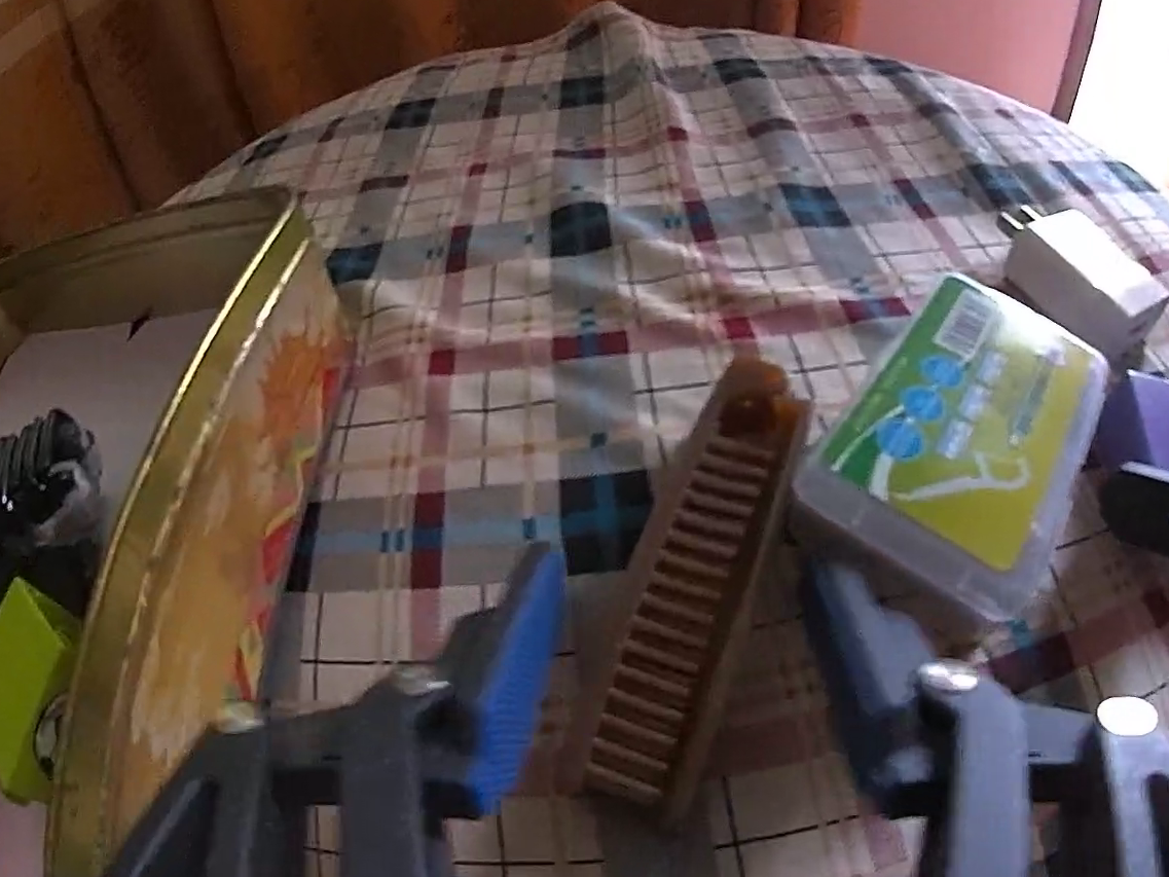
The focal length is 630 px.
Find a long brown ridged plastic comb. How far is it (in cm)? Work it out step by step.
Pixel: (688, 612)
Edges: (630, 563), (751, 606)
Apparent size = √((751 - 630)² + (606 - 563)²) = 128 px
Actual size ≈ 2.4 cm
Depth = focal length × actual size / apparent size = 630 × 2.4 / 128 = 11.8 cm
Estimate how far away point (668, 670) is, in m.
0.10
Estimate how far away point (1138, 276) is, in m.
0.16
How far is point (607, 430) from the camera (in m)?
0.15
